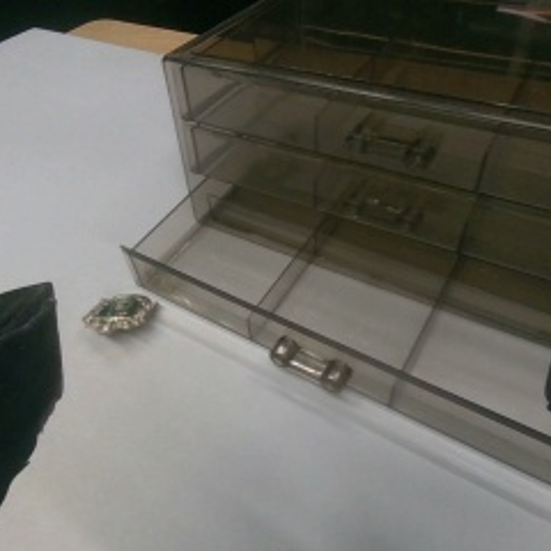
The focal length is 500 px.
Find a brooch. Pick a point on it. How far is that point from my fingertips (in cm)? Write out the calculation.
Where the fingertips would meet: at (291, 304), depth ≈ 11.2 cm
Brooch: at (120, 311), depth ≈ 25.7 cm
Forward = object depth - fingertip depth = 25.7 - 11.2 = 14.5 cm
Right of the fingertips ≈ -7.6 cm
Down from the fingertips ≈ 1.2 cm
Distance = √(forward² + right² + down²) = √(14.5² + (-7.6)² + 1.2²) = 16.4 cm
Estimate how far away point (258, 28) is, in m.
0.287
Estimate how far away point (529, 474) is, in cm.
19.0
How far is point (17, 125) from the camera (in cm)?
42.7
